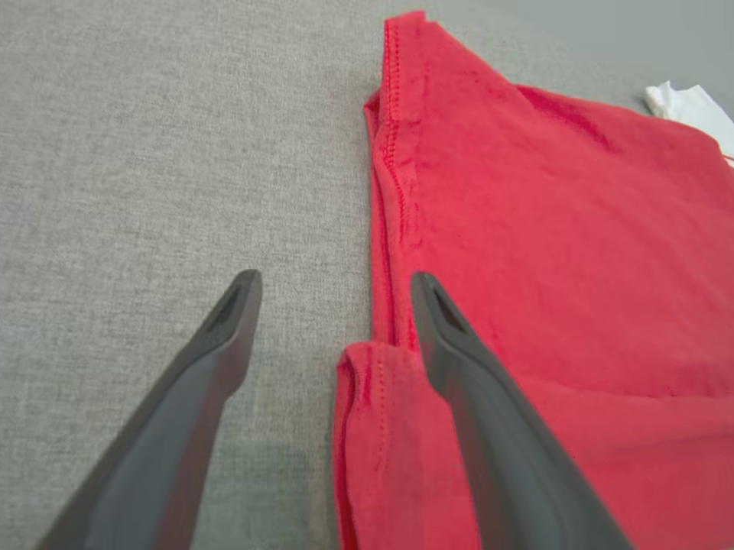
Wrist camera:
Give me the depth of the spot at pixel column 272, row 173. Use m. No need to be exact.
0.16m
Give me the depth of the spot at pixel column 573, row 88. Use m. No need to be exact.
0.28m
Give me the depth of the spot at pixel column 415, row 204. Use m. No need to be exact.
0.18m
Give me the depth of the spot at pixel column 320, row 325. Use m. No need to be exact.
0.14m
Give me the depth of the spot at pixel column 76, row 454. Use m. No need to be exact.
0.10m
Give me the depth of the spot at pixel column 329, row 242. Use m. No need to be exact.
0.16m
